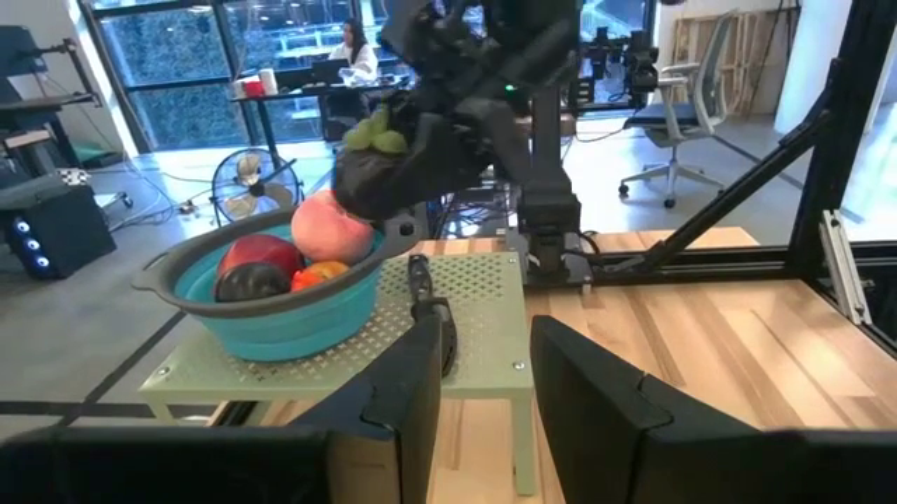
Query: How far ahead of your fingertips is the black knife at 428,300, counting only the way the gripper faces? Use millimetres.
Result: 279
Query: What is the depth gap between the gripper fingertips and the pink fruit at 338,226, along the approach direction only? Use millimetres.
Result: 283
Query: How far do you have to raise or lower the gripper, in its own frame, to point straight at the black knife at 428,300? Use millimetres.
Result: 123 down
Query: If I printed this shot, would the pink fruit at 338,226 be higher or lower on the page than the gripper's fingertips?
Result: higher
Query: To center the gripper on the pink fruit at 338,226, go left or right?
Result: left
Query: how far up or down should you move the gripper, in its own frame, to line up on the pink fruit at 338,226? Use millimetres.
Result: 54 down
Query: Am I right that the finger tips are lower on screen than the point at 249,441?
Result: no
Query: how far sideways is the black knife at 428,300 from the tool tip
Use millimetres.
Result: 32 to the left
